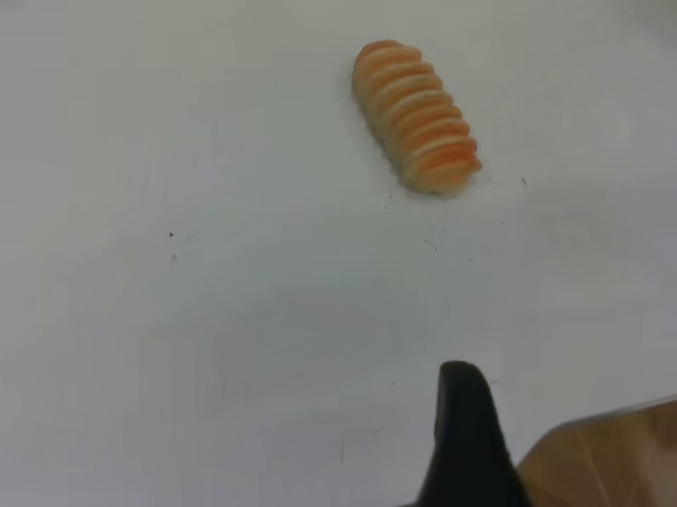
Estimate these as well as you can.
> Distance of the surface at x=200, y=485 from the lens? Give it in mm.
Around 406 mm.
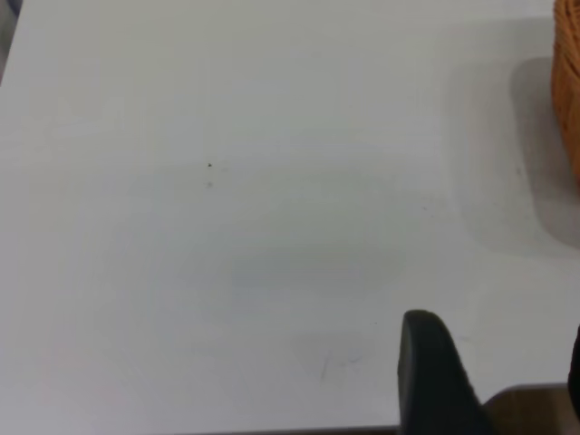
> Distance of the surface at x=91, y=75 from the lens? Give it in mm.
Around 549 mm.
